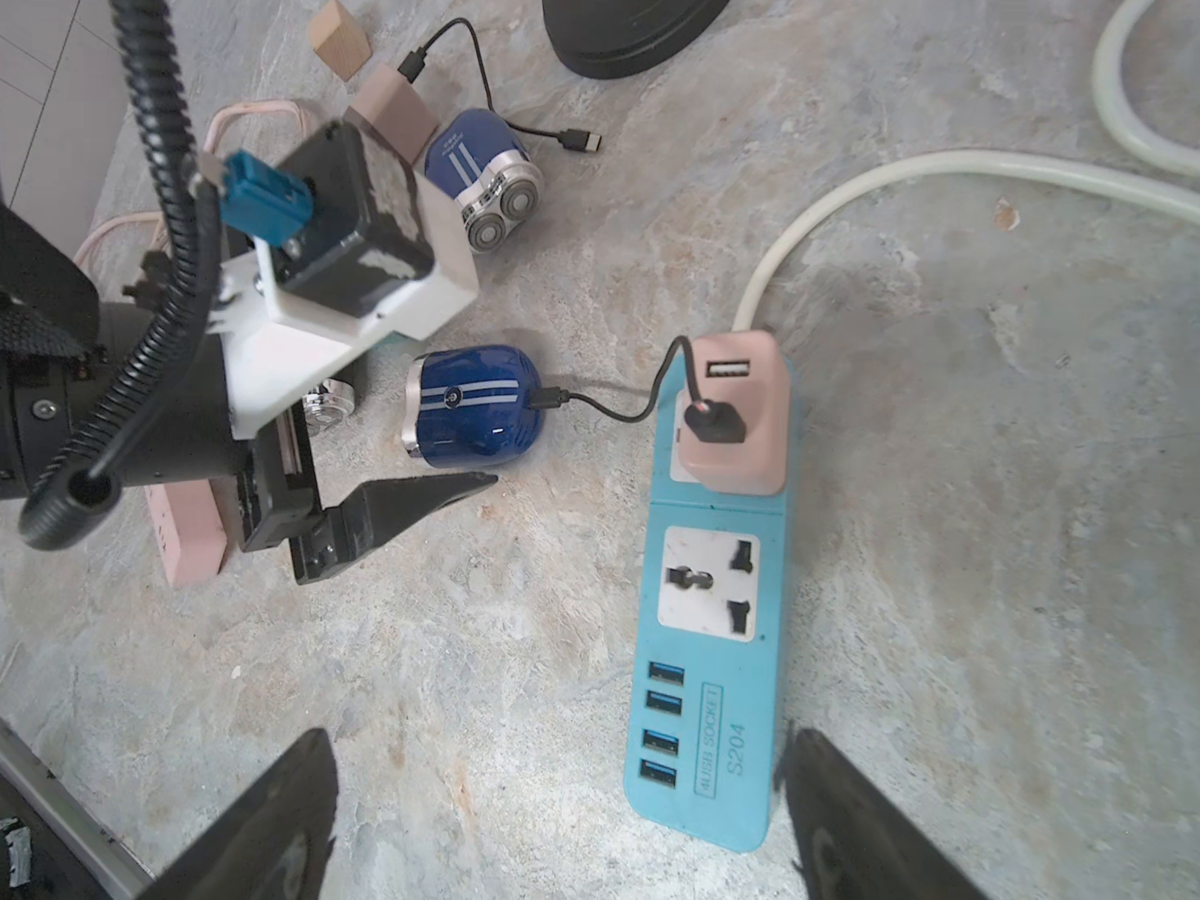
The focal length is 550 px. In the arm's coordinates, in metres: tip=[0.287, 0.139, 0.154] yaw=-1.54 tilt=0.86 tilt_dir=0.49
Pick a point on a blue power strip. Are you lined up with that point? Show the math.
Blue power strip: pixel (710, 683)
Spot straight below the gripper: (710, 683)
Offset right in the image ~ 0.000 m
Offset up in the image ~ 0.000 m
Image right, in the arm's axes = (cos(yaw), sin(yaw)) = (cos(-1.54), sin(-1.54)) = (0.031, -1.000)
Image up, in the arm's axes = (-sin(yaw), cos(yaw)) = (1.000, 0.031)
Move = offset right * image right + offset up * image up = 0.000 * (0.031, -1.000) + 0.000 * (1.000, 0.031) = (0.000, 0.000) m
New position = tip + move = (0.287, 0.139) + (0.000, 0.000) = (0.287, 0.139) m
Distance to move = sqrt(0.000**2 + 0.000**2) = 0.000 m
Lined up (within 0.02 m)? 0.000 < 0.02, so yes
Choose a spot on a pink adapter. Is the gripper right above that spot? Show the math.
Pink adapter: pixel (762, 456)
Spot straight below the gripper: (710, 683)
Offset right in the image ~ 0.030 m
Offset up in the image ~ 0.062 m
Image right, in the arm's axes = (cos(yaw), sin(yaw)) = (cos(-1.54), sin(-1.54)) = (0.031, -1.000)
Image up, in the arm's axes = (-sin(yaw), cos(yaw)) = (1.000, 0.031)
Move = offset right * image right + offset up * image up = 0.030 * (0.031, -1.000) + 0.062 * (1.000, 0.031) = (0.063, -0.028) m
New position = tip + move = (0.287, 0.139) + (0.063, -0.028) = (0.350, 0.111) m
Distance to move = sqrt(0.063**2 + (-0.028)**2) = 0.069 m
Lined up (within 0.02 m)? 0.069 >= 0.02, so no
